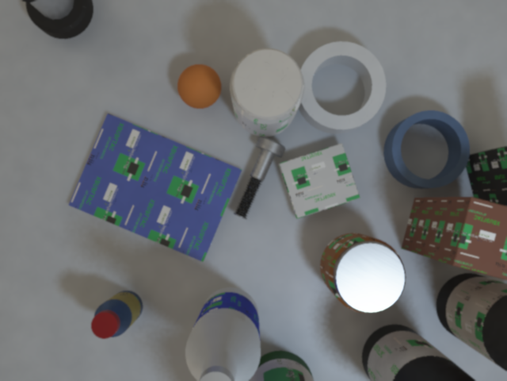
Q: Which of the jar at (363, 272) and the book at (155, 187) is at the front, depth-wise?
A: The jar.
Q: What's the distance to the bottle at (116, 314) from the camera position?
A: Roughly 66.5 centimetres.
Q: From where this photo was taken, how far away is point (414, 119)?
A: Roughly 72.6 centimetres.
